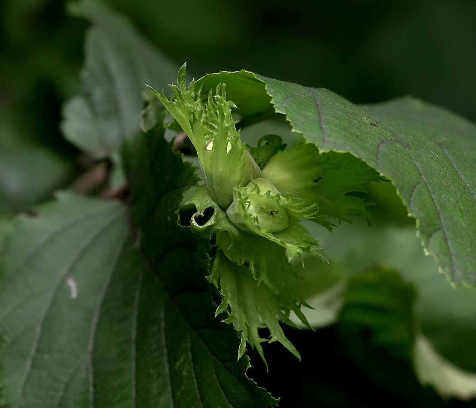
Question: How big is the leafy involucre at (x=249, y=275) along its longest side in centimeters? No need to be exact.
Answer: 4

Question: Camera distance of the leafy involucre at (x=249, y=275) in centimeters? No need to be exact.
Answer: 18

